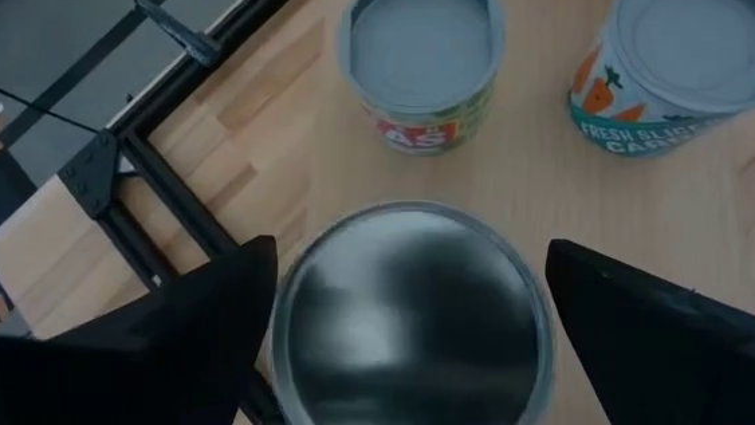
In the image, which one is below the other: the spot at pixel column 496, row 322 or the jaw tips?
the spot at pixel column 496, row 322

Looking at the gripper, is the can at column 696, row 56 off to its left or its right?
right

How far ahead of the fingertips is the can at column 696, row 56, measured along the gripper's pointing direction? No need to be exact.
7 cm

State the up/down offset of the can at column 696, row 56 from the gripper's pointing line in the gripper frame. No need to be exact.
up by 5 cm

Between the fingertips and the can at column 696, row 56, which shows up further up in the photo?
the can at column 696, row 56

